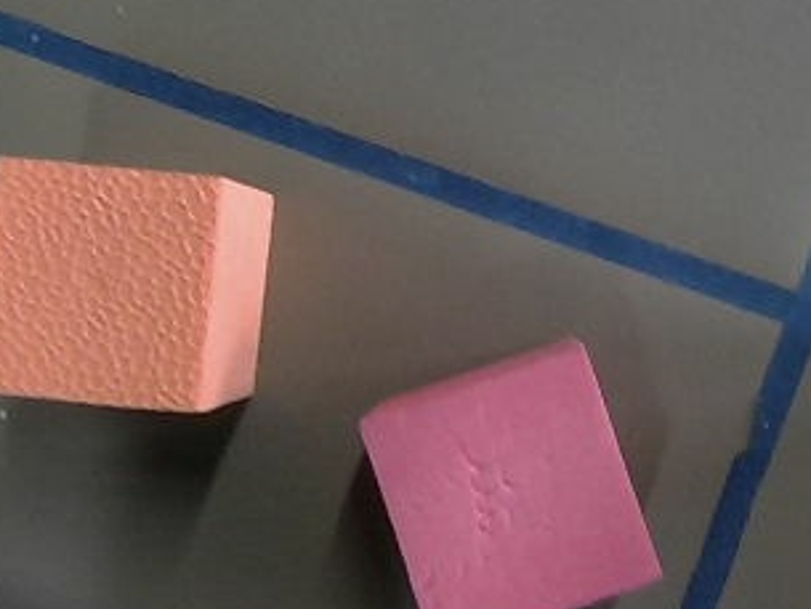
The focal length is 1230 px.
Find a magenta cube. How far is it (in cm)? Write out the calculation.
Pixel: (506, 485)
Edges: (396, 533), (621, 458)
Size in the image = sqrt((621 - 396)**2 + (533 - 458)**2) = 237 px
True size ~ 5.9 cm
Depth = focal length * true size / size in the image = 1230 * 5.9 / 237 = 30.6 cm
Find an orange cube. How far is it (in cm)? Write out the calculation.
Pixel: (120, 296)
Edges: (109, 405), (133, 167)
Size in the image = sqrt((133 - 109)**2 + (405 - 167)**2) = 239 px
True size ~ 6.0 cm
Depth = focal length * true size / size in the image = 1230 * 6.0 / 239 = 30.9 cm
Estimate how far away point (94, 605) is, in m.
0.37
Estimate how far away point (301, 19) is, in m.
0.37
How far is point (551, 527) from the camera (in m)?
0.30
